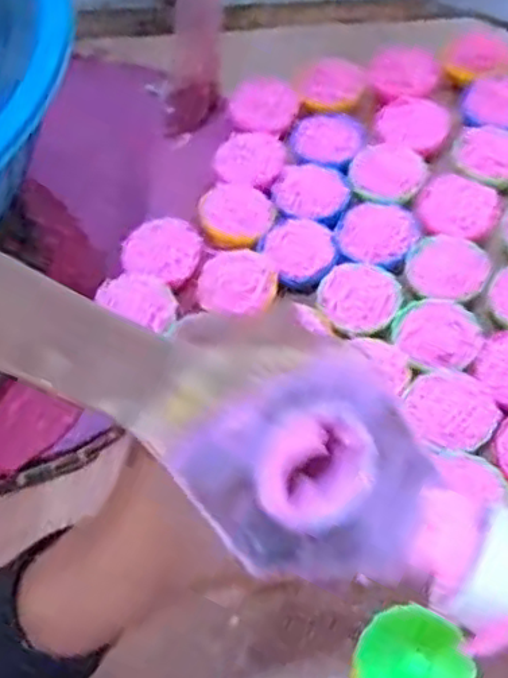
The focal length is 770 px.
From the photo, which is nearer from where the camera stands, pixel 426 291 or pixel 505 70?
pixel 426 291

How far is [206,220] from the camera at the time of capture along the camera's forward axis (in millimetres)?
617

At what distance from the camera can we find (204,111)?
28.24 inches

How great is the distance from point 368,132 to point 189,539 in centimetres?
49.5

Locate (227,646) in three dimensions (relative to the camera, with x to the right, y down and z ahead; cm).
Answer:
(-1.7, 19.2, 46.6)

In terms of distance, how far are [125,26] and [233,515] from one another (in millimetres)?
767

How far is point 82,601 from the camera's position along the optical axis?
0.272 meters

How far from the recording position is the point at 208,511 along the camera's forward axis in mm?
226

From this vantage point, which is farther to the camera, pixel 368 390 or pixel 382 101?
pixel 382 101

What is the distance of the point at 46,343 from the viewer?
0.206 m

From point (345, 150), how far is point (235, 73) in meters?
0.140

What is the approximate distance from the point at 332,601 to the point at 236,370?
0.304 meters

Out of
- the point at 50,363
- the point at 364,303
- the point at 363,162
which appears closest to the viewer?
the point at 50,363

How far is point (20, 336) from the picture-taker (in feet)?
0.665

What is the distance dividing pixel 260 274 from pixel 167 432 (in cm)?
38.3

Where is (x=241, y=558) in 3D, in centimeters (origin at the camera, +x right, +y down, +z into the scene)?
(-0.4, 6.7, 23.1)

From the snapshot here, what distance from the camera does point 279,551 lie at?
0.769 feet

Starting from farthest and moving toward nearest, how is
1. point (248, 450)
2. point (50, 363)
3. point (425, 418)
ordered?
point (425, 418) → point (248, 450) → point (50, 363)

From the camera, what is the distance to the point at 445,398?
20.68 inches

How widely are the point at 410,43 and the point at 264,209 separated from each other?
237 millimetres

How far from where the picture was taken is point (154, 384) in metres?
0.217

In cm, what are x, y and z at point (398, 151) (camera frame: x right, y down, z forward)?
(11.9, -15.4, 66.1)

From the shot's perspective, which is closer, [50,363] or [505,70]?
[50,363]
